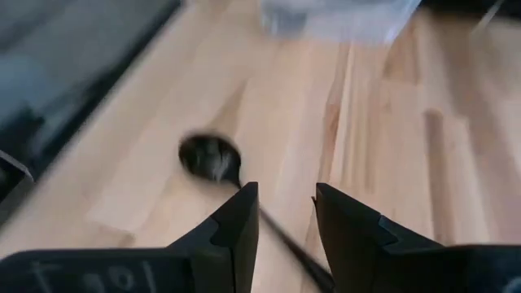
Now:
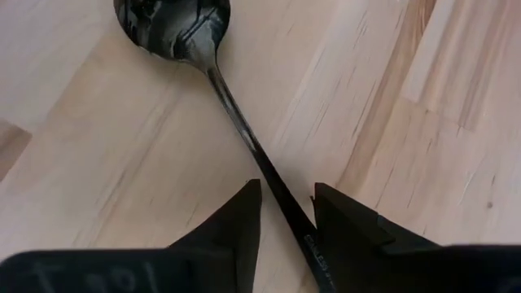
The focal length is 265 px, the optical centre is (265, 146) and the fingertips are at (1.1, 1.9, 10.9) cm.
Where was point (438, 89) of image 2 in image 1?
[349, 177]
